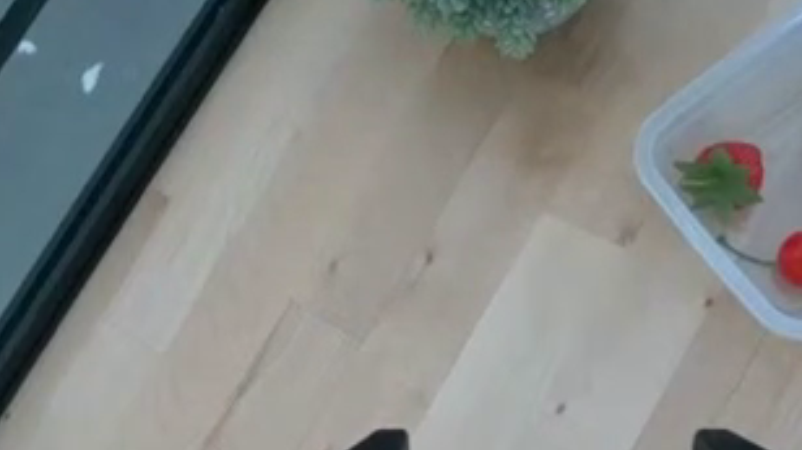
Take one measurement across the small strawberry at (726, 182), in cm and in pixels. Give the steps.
True span ≈ 3.2 cm
Edges: (708, 146), (739, 209)
Span in pixels = √((739 - 708)² + (209 - 146)²) = 70 px
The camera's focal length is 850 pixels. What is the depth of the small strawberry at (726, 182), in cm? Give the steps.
Distance = focal length · true span / span in pixels = 850 · 3.2 / 70 = 38.9 cm
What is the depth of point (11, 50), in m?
1.615
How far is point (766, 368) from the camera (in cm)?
38.3
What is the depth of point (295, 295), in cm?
43.8
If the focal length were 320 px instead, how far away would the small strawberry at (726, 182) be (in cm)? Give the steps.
Distance = focal length · true span / span in pixels = 320 · 3.2 / 70 = 14.6 cm
